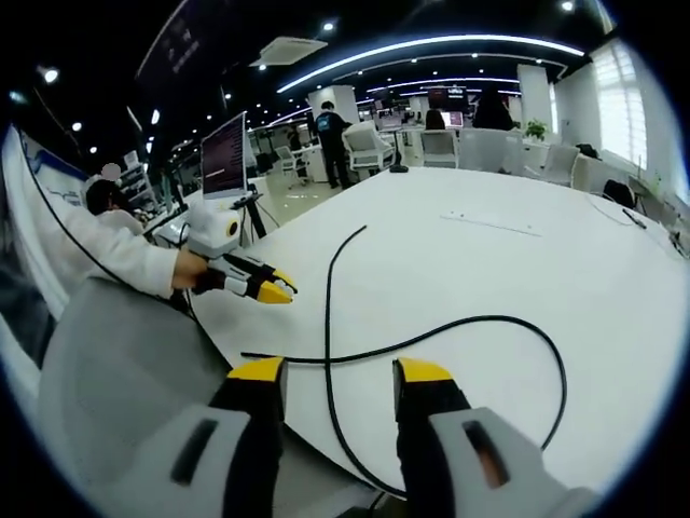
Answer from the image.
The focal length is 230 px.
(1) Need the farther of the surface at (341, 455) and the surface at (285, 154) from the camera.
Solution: The surface at (285, 154) is deeper.
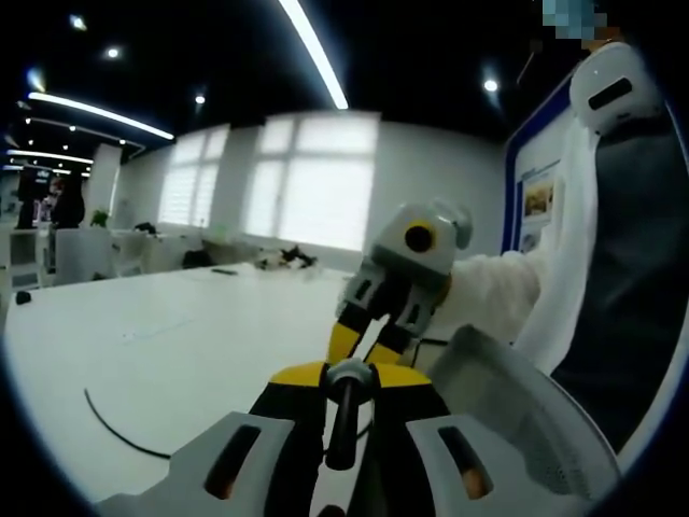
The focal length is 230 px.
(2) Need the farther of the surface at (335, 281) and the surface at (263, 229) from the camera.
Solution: The surface at (263, 229) is deeper.
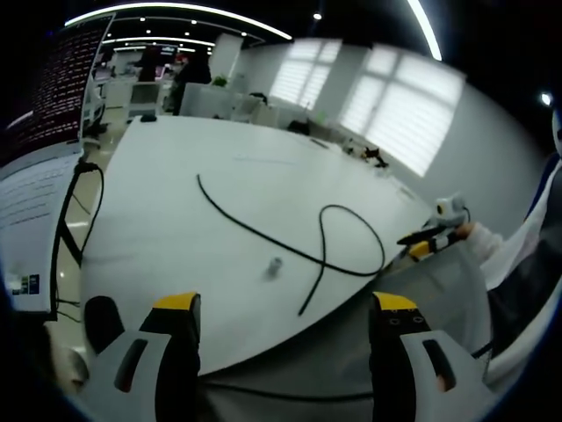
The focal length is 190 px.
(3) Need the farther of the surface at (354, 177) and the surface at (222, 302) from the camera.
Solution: The surface at (354, 177) is deeper.
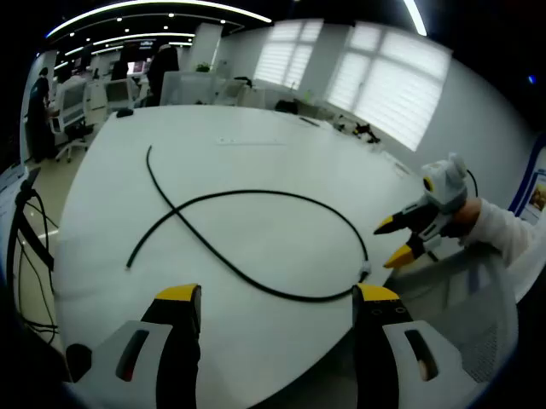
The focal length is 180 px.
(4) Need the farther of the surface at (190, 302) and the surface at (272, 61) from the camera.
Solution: The surface at (272, 61) is deeper.
